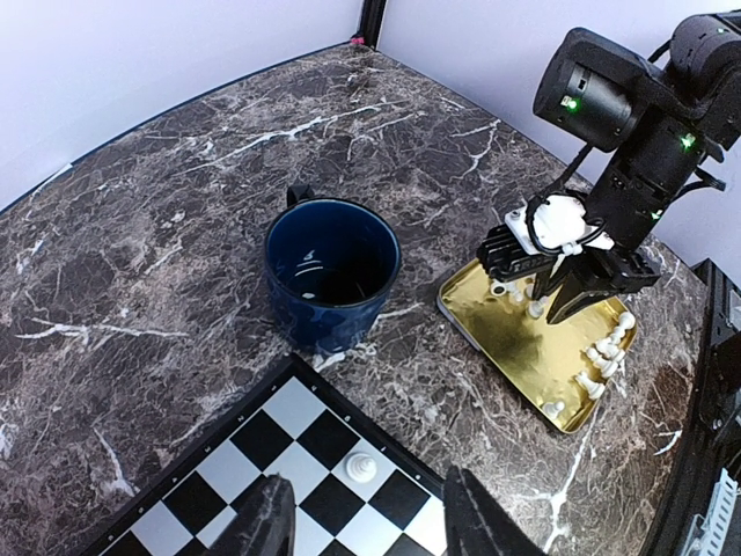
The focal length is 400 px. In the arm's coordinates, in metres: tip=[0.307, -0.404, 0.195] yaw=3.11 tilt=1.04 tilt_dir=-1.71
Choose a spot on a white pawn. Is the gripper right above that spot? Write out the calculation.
White pawn: pixel (595, 388)
Going straight down, the gripper lands at: (324, 509)
Gap right in the image ≈ 0.234 m
Gap up in the image ≈ 0.084 m
Image right, in the arm's axes = (cos(yaw), sin(yaw)) = (cos(3.11), sin(3.11)) = (-1.000, 0.032)
Image up, in the arm's axes = (-sin(yaw), cos(yaw)) = (-0.032, -1.000)
Move = gap right * image right + gap up * image up = 0.234 * (-1.000, 0.032) + 0.084 * (-0.032, -1.000) = (-0.237, -0.077) m
Target = tip + move = (0.307, -0.404) + (-0.237, -0.077) = (0.070, -0.481) m
Length of the move = sqrt((-0.237)^2 + (-0.077)^2) = 0.249 m
Lined up (within 0.02 m)? 0.249 >= 0.02, so no
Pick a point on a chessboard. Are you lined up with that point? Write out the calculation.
Chessboard: pixel (292, 429)
Going straight down, the gripper lands at: (324, 509)
Gap right in the image ≈ -0.022 m
Gap up in the image ≈ 0.054 m
Image right, in the arm's axes = (cos(yaw), sin(yaw)) = (cos(3.11), sin(3.11)) = (-1.000, 0.032)
Image up, in the arm's axes = (-sin(yaw), cos(yaw)) = (-0.032, -1.000)
Move = gap right * image right + gap up * image up = -0.022 * (-1.000, 0.032) + 0.054 * (-0.032, -1.000) = (0.020, -0.055) m
Target = tip + move = (0.307, -0.404) + (0.020, -0.055) = (0.327, -0.459) m
Length of the move = sqrt(0.020^2 + (-0.055)^2) = 0.059 m
Lined up (within 0.02 m)? 0.059 >= 0.02, so no
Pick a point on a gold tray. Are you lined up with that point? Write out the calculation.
Gold tray: pixel (538, 353)
Going straight down, the gripper lands at: (324, 509)
Gap right in the image ≈ 0.188 m
Gap up in the image ≈ 0.125 m
Image right, in the arm's axes = (cos(yaw), sin(yaw)) = (cos(3.11), sin(3.11)) = (-1.000, 0.032)
Image up, in the arm's axes = (-sin(yaw), cos(yaw)) = (-0.032, -1.000)
Move = gap right * image right + gap up * image up = 0.188 * (-1.000, 0.032) + 0.125 * (-0.032, -1.000) = (-0.192, -0.119) m
Target = tip + move = (0.307, -0.404) + (-0.192, -0.119) = (0.115, -0.523) m
Length of the move = sqrt((-0.192)^2 + (-0.119)^2) = 0.226 m
Lined up (within 0.02 m)? 0.226 >= 0.02, so no
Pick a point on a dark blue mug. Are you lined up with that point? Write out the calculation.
Dark blue mug: pixel (332, 254)
Going straight down, the gripper lands at: (324, 509)
Gap right in the image ≈ 0.000 m
Gap up in the image ≈ 0.189 m
Image right, in the arm's axes = (cos(yaw), sin(yaw)) = (cos(3.11), sin(3.11)) = (-1.000, 0.032)
Image up, in the arm's axes = (-sin(yaw), cos(yaw)) = (-0.032, -1.000)
Move = gap right * image right + gap up * image up = 0.000 * (-1.000, 0.032) + 0.189 * (-0.032, -1.000) = (-0.006, -0.189) m
Target = tip + move = (0.307, -0.404) + (-0.006, -0.189) = (0.301, -0.593) m
Length of the move = sqrt((-0.006)^2 + (-0.189)^2) = 0.189 m
Lined up (within 0.02 m)? 0.189 >= 0.02, so no
